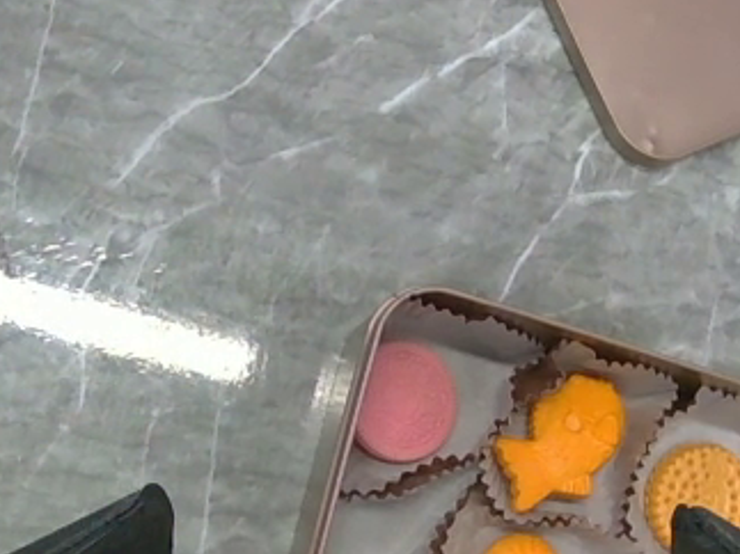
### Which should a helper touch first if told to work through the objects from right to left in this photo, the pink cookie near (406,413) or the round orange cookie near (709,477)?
the round orange cookie

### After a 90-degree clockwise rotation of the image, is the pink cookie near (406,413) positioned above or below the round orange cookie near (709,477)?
above

